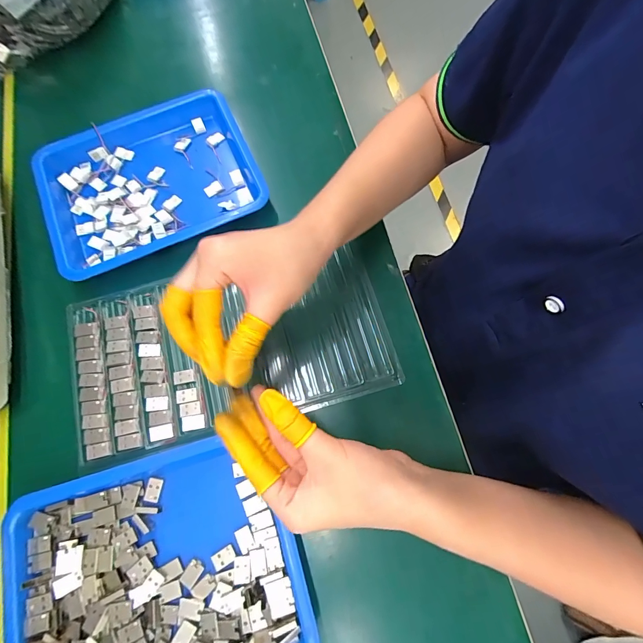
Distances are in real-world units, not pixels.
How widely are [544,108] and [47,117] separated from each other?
597 mm

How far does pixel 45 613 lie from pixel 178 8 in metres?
0.698

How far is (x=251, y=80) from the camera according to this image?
1.402 ft

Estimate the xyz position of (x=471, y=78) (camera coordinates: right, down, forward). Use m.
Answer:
(0.111, -0.179, 0.260)

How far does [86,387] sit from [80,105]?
1.379ft

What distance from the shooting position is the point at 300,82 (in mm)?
428

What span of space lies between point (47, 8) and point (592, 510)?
0.727 metres

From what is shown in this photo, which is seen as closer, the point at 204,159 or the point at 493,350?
the point at 493,350

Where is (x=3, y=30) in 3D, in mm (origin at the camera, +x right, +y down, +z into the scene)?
(-378, -346, 420)

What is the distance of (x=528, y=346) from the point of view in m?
0.220

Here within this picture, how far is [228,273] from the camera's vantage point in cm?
21.6

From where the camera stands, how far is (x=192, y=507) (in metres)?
0.293

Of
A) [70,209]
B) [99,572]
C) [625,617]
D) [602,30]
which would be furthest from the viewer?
[70,209]

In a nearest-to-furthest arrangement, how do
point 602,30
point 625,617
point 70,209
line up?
point 602,30 → point 625,617 → point 70,209

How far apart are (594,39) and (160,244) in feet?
1.143

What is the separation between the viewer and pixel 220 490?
0.973ft

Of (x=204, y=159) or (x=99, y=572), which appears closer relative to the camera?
(x=99, y=572)

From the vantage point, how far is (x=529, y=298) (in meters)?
0.215

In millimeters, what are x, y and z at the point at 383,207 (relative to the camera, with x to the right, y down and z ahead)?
(55, -101, 312)

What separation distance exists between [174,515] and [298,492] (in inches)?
5.43

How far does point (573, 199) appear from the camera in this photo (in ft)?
0.578

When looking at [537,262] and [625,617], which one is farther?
[625,617]

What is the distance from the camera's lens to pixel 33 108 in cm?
47.2
